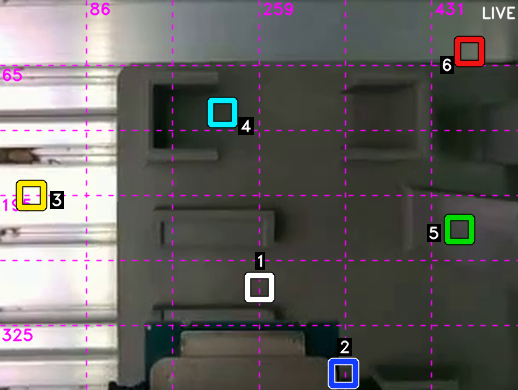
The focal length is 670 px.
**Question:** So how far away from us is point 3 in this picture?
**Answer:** The camera is 32.6 cm from point 3.

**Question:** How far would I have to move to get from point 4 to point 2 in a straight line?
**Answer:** Roughly 14.2 cm in a straight line.

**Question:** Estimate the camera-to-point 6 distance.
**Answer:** It's 34.3 cm away.

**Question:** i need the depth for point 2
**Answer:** About 34.1 cm.

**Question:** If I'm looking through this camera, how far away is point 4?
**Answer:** Around 32.7 cm.

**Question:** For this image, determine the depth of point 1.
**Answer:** Point 1 sits about 33.4 cm away.

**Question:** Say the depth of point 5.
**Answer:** Estimated at 27.8 cm.

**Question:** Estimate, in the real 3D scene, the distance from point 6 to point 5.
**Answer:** Just about 11.1 cm.

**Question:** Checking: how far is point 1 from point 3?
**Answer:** approx 12.2 cm

